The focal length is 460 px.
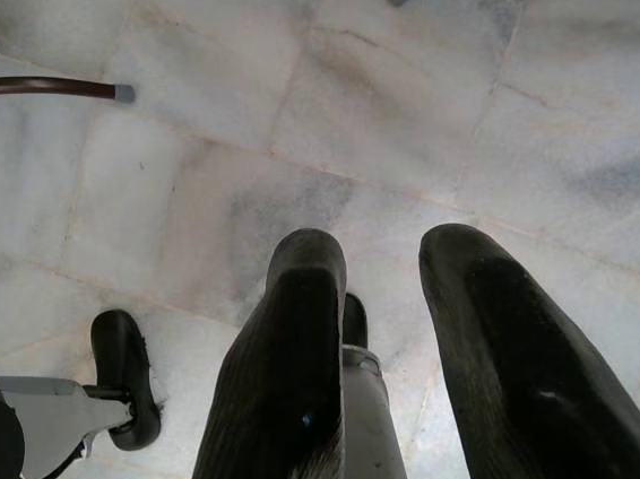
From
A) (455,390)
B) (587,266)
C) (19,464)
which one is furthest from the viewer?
(587,266)

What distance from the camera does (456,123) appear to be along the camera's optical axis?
0.638m

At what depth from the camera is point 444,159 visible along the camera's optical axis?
63.8cm

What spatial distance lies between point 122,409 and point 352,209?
39.5 cm

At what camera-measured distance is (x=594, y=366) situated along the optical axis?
0.062 metres

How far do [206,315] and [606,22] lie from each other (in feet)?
2.278

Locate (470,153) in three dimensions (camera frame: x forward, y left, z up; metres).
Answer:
(0.637, -0.209, 0.120)

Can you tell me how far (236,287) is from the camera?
25.53 inches

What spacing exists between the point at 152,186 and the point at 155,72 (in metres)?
0.169

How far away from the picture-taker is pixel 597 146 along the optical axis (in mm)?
632

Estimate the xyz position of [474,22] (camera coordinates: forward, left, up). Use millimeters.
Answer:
(642, -217, 307)

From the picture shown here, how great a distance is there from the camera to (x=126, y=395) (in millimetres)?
606

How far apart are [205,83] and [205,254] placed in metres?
0.250

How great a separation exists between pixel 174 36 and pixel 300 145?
0.817ft

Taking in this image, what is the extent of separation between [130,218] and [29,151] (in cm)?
18.6

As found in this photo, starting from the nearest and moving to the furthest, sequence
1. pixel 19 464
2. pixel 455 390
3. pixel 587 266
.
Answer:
pixel 455 390 < pixel 19 464 < pixel 587 266

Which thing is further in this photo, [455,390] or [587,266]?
[587,266]

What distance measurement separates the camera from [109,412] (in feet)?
1.753

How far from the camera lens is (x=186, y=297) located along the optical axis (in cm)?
65.2

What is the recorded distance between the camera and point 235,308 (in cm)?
64.8

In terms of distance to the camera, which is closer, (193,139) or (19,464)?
(19,464)

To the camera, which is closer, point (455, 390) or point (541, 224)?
point (455, 390)

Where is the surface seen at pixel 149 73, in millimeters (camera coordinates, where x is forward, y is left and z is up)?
(664, 251, 244)
